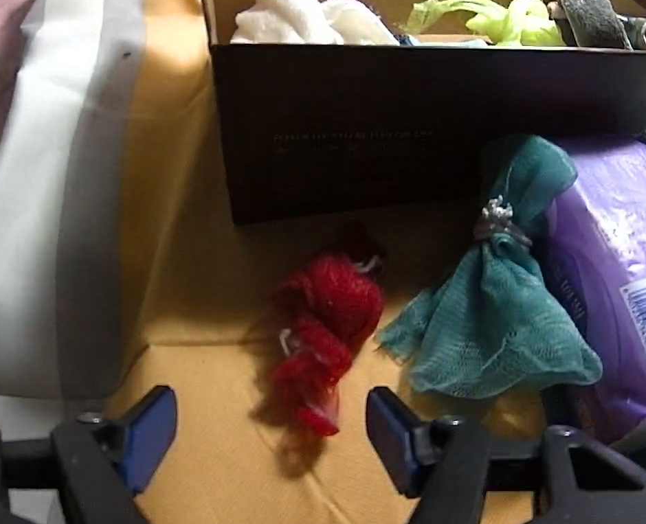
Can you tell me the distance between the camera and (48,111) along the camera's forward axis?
30.3cm

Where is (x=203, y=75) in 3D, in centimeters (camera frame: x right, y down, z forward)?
(-9.4, -15.0, 38.2)

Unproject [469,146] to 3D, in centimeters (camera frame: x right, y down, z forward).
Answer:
(7.5, -5.9, 25.0)

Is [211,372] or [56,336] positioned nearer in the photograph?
[211,372]

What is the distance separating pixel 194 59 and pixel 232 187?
20.4 centimetres

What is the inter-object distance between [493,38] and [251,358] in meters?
0.330

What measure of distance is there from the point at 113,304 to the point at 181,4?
31.1 centimetres

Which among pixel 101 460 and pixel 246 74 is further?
pixel 246 74

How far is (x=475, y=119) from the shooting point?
0.233 m

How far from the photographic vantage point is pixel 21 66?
30.3cm

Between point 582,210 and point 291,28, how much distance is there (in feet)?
0.736

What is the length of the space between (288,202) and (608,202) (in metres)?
0.162

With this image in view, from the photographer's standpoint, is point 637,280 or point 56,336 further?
point 56,336

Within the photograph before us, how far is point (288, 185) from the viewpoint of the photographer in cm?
25.8

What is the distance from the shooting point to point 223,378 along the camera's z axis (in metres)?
0.221

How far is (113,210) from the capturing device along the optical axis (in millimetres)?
307

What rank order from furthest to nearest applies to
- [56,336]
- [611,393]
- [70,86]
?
[70,86], [56,336], [611,393]

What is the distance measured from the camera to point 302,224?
0.279 metres

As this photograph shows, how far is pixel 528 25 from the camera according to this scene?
1.153ft

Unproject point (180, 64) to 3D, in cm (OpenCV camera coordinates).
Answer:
(-11.6, -16.4, 39.0)

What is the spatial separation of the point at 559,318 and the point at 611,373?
3.2cm

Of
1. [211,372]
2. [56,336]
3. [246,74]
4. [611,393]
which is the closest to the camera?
[611,393]

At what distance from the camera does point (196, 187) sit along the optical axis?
0.955ft
